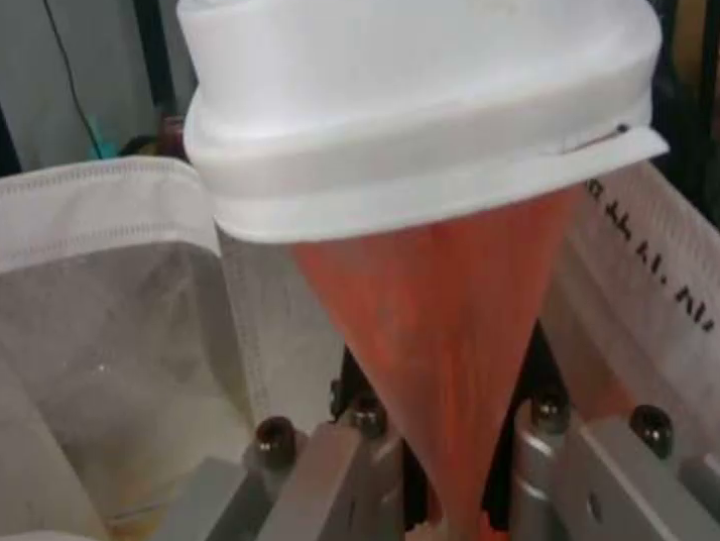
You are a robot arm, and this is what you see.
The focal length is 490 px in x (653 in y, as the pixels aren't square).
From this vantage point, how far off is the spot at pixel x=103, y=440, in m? 0.262 meters
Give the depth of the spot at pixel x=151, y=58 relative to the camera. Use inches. 47.0 inches
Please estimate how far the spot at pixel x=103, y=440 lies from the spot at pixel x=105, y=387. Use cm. 2.6 centimeters
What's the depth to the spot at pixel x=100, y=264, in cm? 21.8 centimeters
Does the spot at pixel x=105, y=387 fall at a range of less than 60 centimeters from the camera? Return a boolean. true
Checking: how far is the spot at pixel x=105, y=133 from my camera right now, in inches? 41.9 inches
